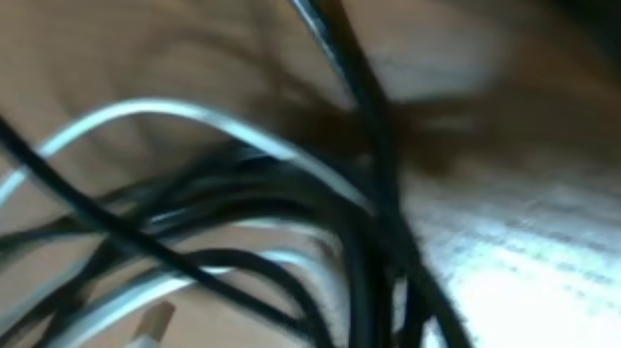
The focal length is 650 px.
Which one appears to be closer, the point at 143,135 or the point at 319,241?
the point at 319,241

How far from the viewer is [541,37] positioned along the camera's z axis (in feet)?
0.36

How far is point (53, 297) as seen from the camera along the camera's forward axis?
0.735ft

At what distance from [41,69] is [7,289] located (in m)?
0.10

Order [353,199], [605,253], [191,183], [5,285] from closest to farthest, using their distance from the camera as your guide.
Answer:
[605,253] < [353,199] < [191,183] < [5,285]

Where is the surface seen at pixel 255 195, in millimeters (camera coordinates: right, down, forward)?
(-13, 5, 149)

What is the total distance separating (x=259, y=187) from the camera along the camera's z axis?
14.9 centimetres

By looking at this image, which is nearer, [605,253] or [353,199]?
[605,253]

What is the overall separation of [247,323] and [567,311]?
0.269 ft

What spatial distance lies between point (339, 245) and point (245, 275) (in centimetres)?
3.4

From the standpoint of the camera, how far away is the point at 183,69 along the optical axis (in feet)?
0.51

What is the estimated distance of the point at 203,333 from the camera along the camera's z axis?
18.3cm

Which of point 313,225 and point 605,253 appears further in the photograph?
point 313,225

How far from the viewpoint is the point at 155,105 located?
0.540 ft

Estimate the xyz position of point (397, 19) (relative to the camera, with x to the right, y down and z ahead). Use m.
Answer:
(0.016, -0.029, 0.123)

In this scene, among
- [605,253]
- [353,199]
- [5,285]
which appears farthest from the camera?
[5,285]

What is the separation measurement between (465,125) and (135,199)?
96 mm

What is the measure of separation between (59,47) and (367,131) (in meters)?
0.10

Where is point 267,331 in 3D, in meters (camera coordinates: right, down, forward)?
(-0.011, 0.041, 0.168)

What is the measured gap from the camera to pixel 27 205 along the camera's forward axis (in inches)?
8.47

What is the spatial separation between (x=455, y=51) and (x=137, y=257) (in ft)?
0.36

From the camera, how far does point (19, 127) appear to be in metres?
0.20

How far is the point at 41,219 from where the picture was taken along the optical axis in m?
0.21
